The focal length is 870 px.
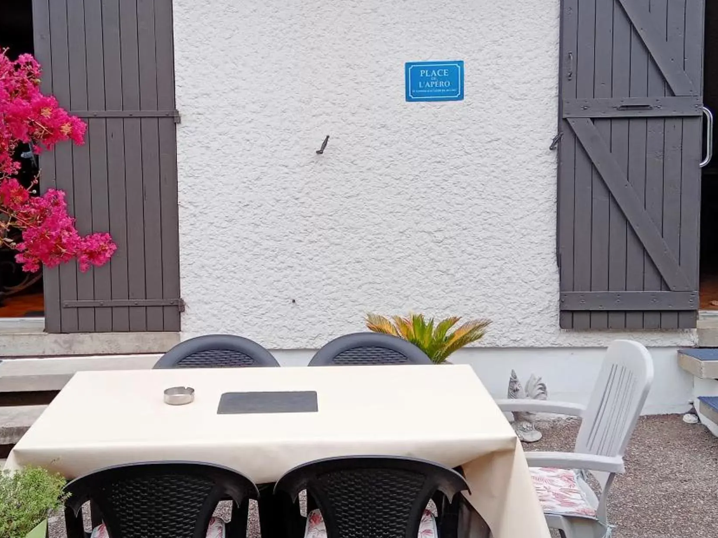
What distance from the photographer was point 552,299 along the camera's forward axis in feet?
16.4

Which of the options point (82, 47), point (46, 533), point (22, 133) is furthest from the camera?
point (82, 47)

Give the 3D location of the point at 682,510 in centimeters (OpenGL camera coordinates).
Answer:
(139, -104, -385)

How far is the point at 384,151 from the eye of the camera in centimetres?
486

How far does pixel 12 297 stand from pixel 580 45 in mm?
4562

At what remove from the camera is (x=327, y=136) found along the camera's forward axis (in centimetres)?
482

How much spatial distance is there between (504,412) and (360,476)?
2.25 metres

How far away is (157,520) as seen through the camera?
2394mm

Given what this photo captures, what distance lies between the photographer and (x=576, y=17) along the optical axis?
15.6 ft

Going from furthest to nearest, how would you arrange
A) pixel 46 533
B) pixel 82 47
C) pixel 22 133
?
pixel 82 47, pixel 46 533, pixel 22 133

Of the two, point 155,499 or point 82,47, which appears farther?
point 82,47

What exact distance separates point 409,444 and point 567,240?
267cm

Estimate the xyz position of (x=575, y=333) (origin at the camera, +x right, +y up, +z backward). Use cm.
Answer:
(122, -36, -501)

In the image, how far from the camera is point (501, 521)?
101 inches

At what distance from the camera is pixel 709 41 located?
350 inches

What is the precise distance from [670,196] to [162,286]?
2850 mm

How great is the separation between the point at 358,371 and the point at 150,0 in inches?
99.0

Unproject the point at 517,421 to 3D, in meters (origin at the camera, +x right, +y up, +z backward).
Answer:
(0.86, -0.83, -4.83)

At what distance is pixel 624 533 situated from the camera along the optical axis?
3.64 meters

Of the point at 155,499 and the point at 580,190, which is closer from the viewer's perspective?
the point at 155,499

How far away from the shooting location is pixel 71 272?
188 inches

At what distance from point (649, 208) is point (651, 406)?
113 centimetres
